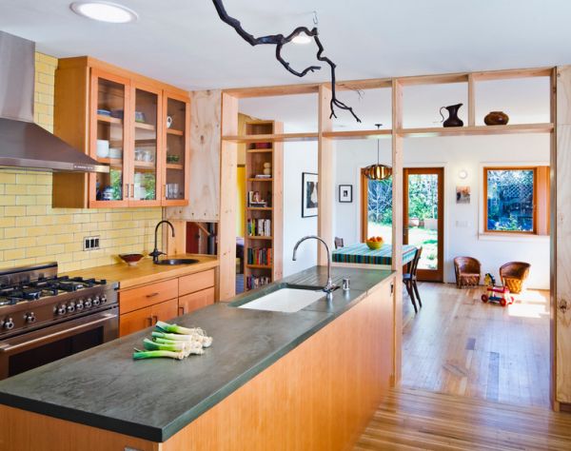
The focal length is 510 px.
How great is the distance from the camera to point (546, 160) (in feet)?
28.1

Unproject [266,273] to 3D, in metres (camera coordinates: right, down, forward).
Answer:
(-0.25, 0.65, 6.98)

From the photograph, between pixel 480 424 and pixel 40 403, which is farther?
pixel 480 424

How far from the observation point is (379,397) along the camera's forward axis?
12.4ft

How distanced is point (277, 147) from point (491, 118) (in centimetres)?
333

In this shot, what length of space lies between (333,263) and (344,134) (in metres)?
1.41

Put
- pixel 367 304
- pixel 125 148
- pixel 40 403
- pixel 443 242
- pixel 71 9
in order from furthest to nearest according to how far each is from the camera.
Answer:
pixel 443 242 > pixel 125 148 > pixel 367 304 > pixel 71 9 > pixel 40 403

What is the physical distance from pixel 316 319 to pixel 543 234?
7.54m

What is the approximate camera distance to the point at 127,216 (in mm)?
4543

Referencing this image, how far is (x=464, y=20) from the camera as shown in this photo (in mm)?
2922

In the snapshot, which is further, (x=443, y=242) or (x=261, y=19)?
(x=443, y=242)

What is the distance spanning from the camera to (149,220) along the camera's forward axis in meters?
4.82

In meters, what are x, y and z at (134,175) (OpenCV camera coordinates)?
(-1.21, -0.40, 4.12)

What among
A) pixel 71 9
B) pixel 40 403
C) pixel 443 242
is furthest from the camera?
pixel 443 242

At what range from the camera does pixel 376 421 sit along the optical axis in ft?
11.6

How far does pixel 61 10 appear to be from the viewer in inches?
111

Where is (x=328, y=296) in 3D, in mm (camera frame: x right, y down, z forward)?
(252, 413, 2988)

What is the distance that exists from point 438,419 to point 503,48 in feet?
8.41

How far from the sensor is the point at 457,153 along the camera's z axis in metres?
9.26

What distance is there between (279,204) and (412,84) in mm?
2947

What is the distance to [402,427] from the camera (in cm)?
346

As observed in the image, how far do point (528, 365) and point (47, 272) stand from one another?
4.23 m

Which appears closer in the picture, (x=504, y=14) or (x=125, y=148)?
(x=504, y=14)
